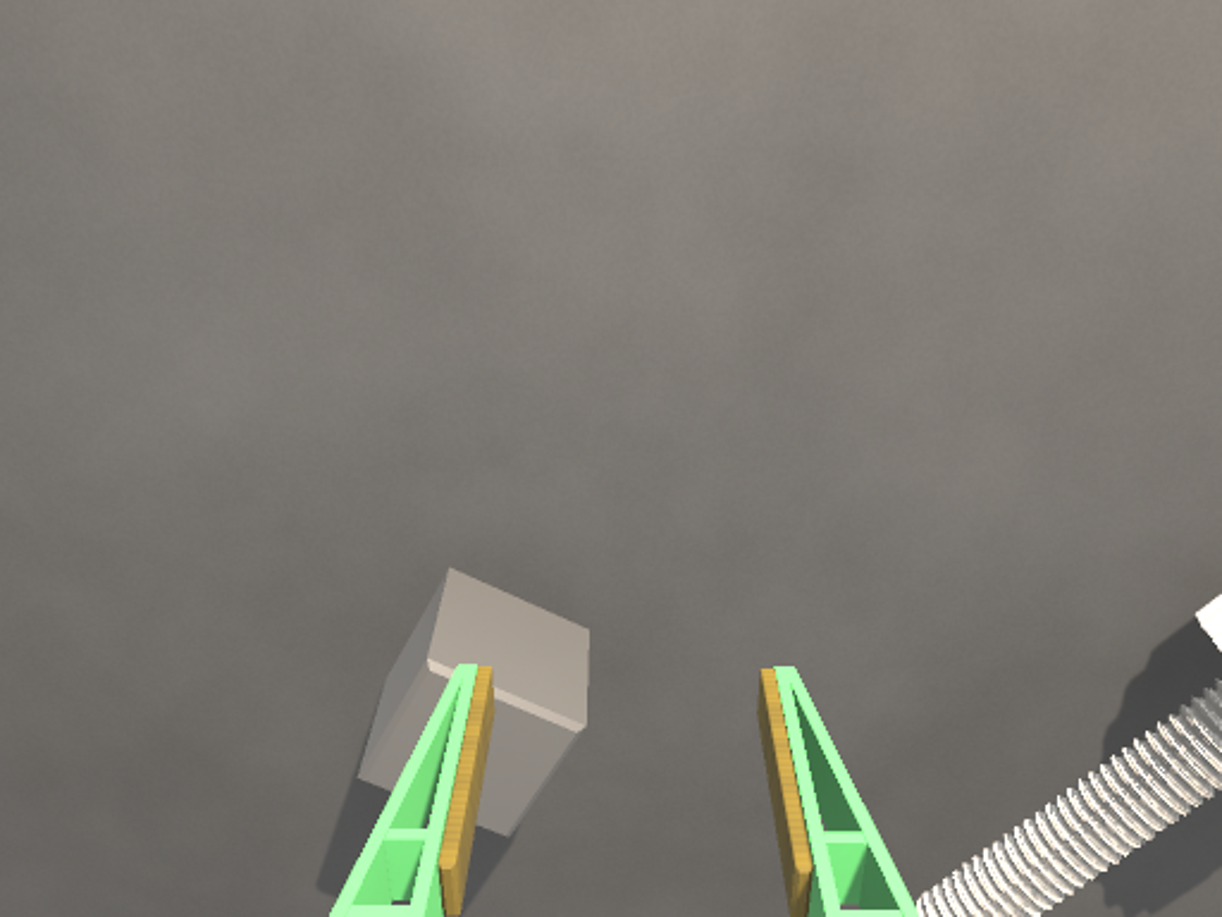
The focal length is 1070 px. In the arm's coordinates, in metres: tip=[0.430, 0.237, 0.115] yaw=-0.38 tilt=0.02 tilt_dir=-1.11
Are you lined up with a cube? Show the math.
Cube: pixel (526, 691)
Where the gripper would land: (622, 471)
Gap right in the image ≈ -0.017 m
Gap up in the image ≈ -0.028 m
Image right, in the arm's axes = (cos(yaw), sin(yaw)) = (cos(-0.38), sin(-0.38)) = (0.929, -0.371)
Image up, in the arm's axes = (-sin(yaw), cos(yaw)) = (0.371, 0.929)
Move = gap right × image right + gap up × image up = -0.017 × (0.929, -0.371) + (-0.028) × (0.371, 0.929) = (-0.026, -0.020) m
Target = tip + move = (0.430, 0.237) + (-0.026, -0.020) = (0.404, 0.217) m
Distance to move = √((-0.026)² + (-0.020)²) = 0.033 m
Lined up (within 0.02 m)? 0.033 ≥ 0.02, so no
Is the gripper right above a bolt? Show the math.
Bolt: pixel (1096, 815)
Where the gripper would land: (622, 471)
Gap right in the image ≈ 0.092 m
Gap up in the image ≈ -0.063 m
Image right, in the arm's axes = (cos(yaw), sin(yaw)) = (cos(-0.38), sin(-0.38)) = (0.929, -0.371)
Image up, in the arm's axes = (-sin(yaw), cos(yaw)) = (0.371, 0.929)
Move = gap right × image right + gap up × image up = 0.092 × (0.929, -0.371) + (-0.063) × (0.371, 0.929) = (0.062, -0.093) m
Target = tip + move = (0.430, 0.237) + (0.062, -0.093) = (0.492, 0.144) m
Distance to move = √(0.062² + (-0.093)²) = 0.112 m
Lined up (within 0.02 m)? 0.112 ≥ 0.02, so no
